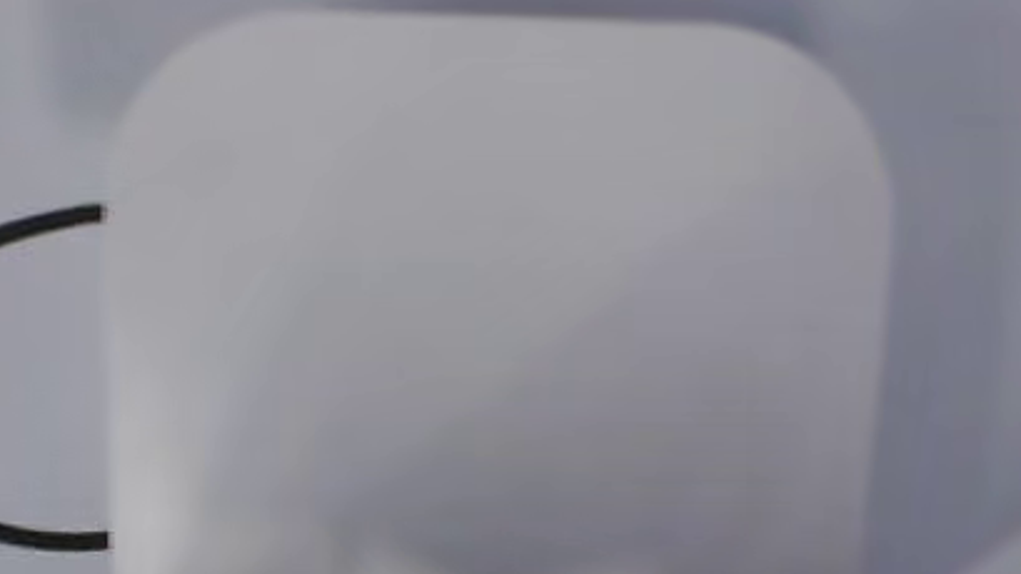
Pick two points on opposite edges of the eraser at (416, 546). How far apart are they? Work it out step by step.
Physical size: about 6.2 cm
Edge pixels: (113, 546), (862, 546)
Apparent size = 862 - 113 = 749 px
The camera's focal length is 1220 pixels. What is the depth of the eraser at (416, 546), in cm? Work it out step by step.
Depth = focal length * physical size / apparent size = 1220 * 6.2 / 749 = 10.1 cm
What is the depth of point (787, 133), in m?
0.093
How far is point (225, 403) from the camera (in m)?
0.099
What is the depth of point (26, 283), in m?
0.127
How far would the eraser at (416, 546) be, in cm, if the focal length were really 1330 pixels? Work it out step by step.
Depth = focal length * physical size / apparent size = 1330 * 6.2 / 749 = 11.0 cm
